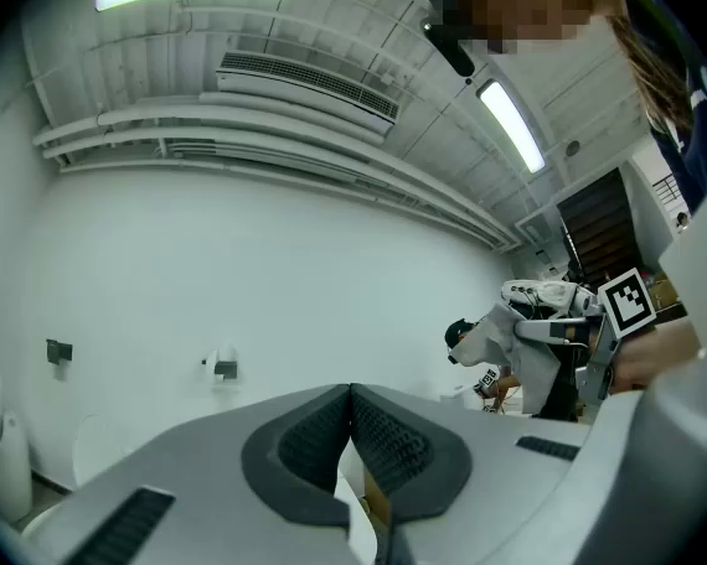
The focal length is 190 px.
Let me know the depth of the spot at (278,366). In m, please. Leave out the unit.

1.02

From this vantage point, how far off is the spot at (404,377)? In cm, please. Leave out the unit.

134

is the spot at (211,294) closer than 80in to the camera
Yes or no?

yes

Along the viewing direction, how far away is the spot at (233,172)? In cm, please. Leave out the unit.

136

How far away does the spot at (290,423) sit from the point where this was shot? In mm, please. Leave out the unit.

62

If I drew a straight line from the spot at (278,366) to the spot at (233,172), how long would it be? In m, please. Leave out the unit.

1.63

